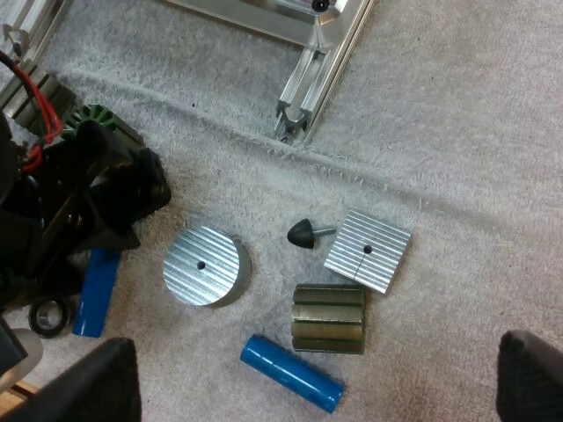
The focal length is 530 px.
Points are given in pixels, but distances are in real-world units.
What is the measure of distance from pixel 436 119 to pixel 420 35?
60mm

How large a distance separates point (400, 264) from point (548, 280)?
0.279 ft

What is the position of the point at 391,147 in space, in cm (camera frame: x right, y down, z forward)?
(6.8, -4.7, 34.9)

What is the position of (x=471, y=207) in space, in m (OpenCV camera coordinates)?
(0.113, -0.007, 0.333)

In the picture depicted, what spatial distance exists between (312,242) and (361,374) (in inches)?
3.38

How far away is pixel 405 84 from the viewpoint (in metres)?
0.355

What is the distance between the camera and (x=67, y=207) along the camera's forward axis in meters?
0.280

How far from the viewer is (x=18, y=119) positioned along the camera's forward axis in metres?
0.367

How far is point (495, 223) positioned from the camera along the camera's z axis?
32.9cm

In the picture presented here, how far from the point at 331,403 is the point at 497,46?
248 mm

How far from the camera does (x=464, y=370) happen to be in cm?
31.5

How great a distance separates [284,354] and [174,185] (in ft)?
0.453

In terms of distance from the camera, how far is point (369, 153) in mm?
351

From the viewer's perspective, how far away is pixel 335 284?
316 millimetres

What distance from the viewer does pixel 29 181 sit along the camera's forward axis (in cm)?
28.1

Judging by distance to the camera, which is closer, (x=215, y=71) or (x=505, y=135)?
(x=505, y=135)

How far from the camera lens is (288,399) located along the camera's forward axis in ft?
1.079

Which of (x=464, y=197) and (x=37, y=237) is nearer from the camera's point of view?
(x=37, y=237)

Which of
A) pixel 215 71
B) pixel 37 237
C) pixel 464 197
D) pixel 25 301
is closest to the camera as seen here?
pixel 37 237

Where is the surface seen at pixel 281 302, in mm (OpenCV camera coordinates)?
(-4, 53, 341)

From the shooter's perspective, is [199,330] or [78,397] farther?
[199,330]

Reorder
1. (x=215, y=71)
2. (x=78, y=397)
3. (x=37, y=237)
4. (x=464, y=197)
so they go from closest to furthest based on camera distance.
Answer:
1. (x=78, y=397)
2. (x=37, y=237)
3. (x=464, y=197)
4. (x=215, y=71)

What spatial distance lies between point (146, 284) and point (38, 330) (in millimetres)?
78
